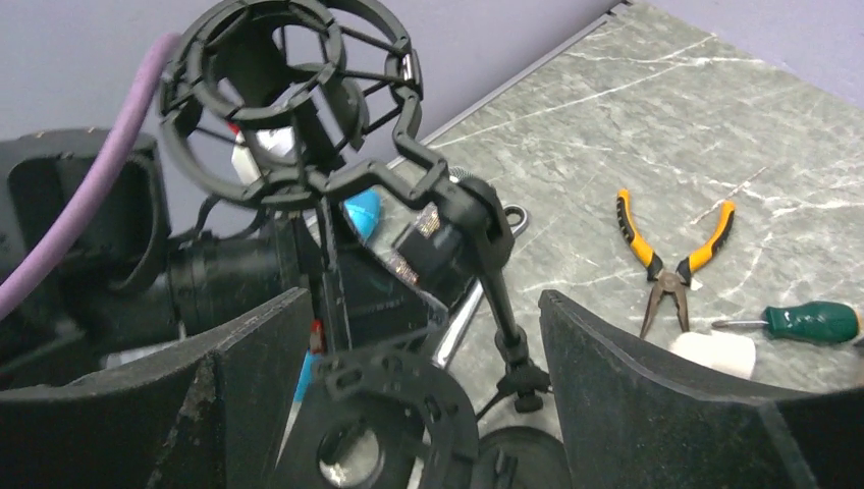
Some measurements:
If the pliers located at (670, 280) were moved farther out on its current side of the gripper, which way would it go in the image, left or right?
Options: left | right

right

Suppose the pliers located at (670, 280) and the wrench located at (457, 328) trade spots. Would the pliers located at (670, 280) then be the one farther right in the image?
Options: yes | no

no

